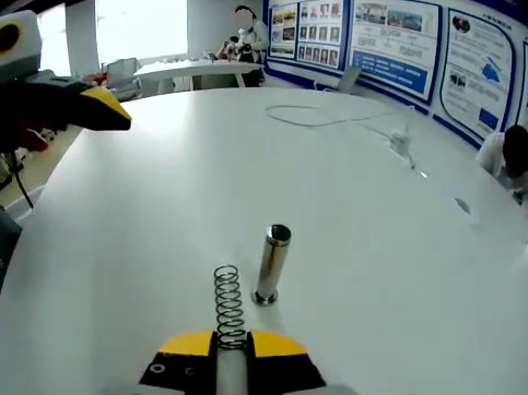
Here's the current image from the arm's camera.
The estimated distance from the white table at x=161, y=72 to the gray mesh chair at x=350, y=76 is 1952mm.
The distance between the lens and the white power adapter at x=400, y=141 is 314mm.
